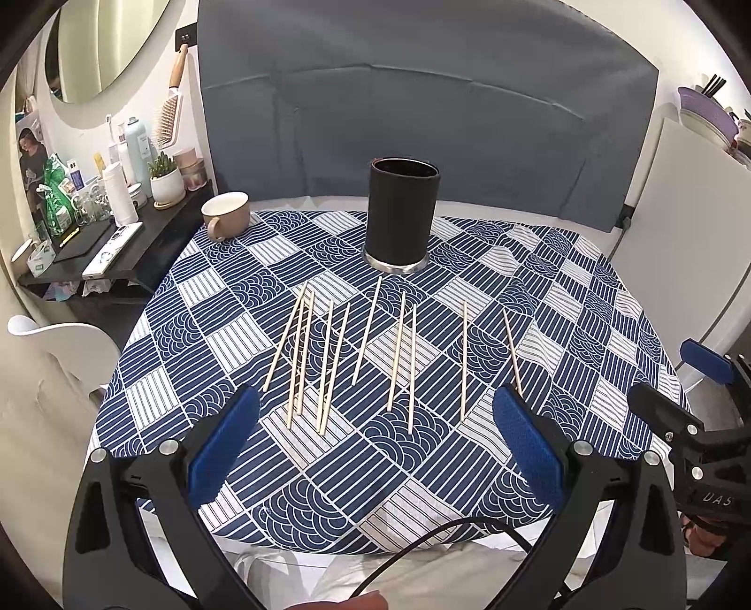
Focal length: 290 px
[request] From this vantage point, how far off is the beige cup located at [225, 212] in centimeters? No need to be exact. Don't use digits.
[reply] Forty-six centimetres
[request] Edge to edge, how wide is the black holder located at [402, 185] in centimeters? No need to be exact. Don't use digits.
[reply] Ten centimetres
